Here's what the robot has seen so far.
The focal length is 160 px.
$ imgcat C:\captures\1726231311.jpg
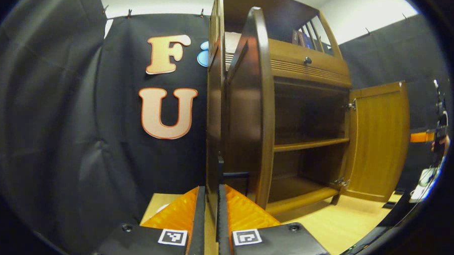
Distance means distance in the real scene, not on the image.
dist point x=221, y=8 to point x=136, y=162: 1019 mm
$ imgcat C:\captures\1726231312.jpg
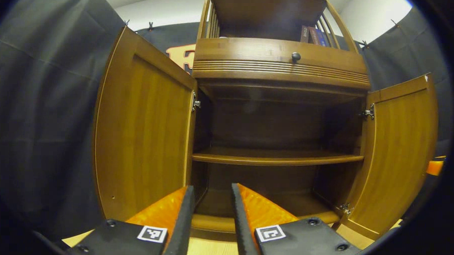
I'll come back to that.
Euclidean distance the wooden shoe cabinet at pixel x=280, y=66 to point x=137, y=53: 351 mm
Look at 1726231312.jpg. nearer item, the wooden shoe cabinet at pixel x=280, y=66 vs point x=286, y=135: the wooden shoe cabinet at pixel x=280, y=66
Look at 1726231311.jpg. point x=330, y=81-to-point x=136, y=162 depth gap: 363 mm
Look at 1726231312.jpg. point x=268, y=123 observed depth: 740 mm
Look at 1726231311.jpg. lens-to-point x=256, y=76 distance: 148 mm
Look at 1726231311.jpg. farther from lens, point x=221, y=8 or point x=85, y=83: point x=85, y=83
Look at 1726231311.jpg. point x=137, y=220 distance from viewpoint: 816 mm
